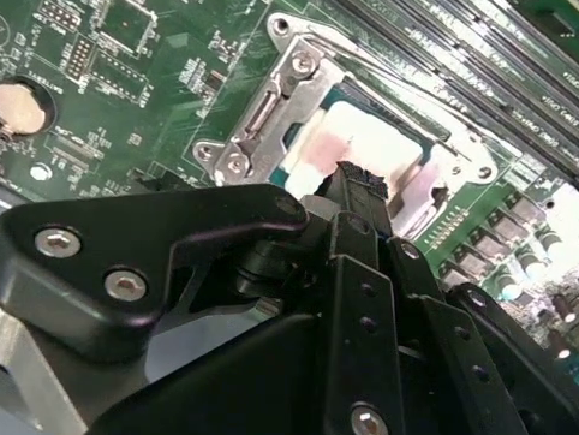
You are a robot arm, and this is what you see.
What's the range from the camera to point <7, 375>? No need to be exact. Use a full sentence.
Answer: Seen from the camera, point <7, 375> lies at a depth of 8 cm.
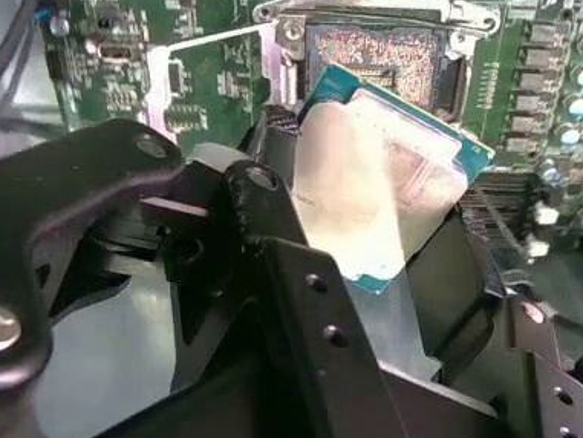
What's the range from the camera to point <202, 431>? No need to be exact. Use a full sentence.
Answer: Seen from the camera, point <202, 431> lies at a depth of 7 cm.
